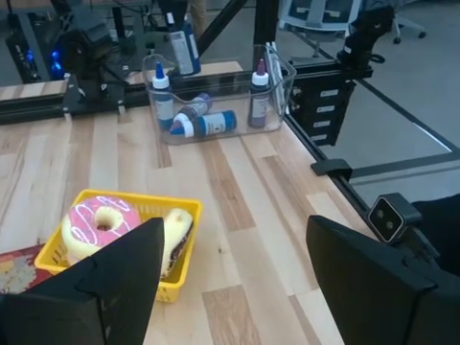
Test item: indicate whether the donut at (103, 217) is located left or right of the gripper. left
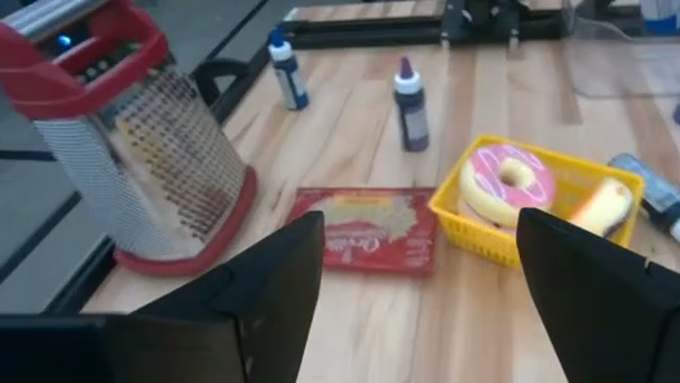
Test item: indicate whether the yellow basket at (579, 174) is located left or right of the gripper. right
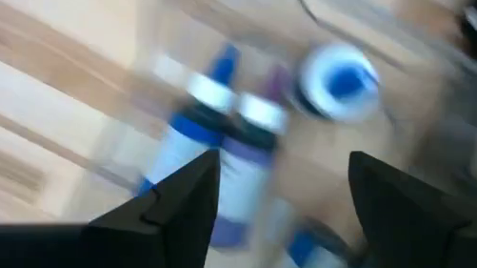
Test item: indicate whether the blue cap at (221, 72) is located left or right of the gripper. left
